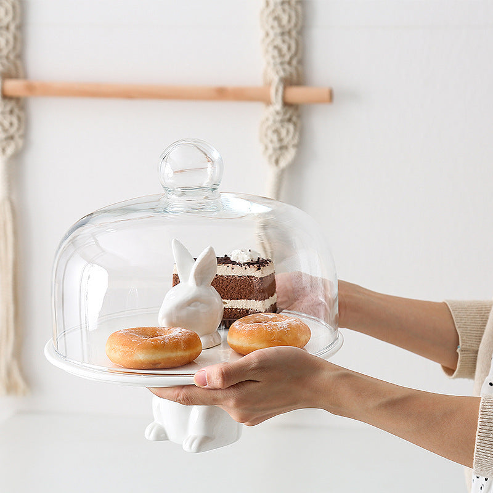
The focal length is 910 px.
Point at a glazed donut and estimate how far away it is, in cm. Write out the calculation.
Location: (153, 347)
Edges: (106, 348), (201, 346)
Span in pixels = √((201 - 106)² + (348 - 346)²) = 95 px
Actual span ≈ 8.3 cm
Depth = focal length × actual span / span in pixels = 910 × 8.3 / 95 = 79.5 cm
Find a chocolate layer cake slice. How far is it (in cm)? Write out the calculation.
Location: (244, 285)
Edges: (175, 267), (275, 293)
Span in pixels = √((275 - 175)² + (293 - 267)²) = 103 px
Actual span ≈ 10.0 cm
Depth = focal length × actual span / span in pixels = 910 × 10.0 / 103 = 88.3 cm
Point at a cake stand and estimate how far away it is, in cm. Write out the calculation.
Location: (143, 268)
Edges: (44, 349), (310, 219)
Span in pixels = √((310 - 44)² + (349 - 219)²) = 296 px
Actual span ≈ 28.7 cm
Depth = focal length × actual span / span in pixels = 910 × 28.7 / 296 = 88.2 cm
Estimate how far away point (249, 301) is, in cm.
88.7
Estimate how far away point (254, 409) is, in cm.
84.0
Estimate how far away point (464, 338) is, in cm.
110.0
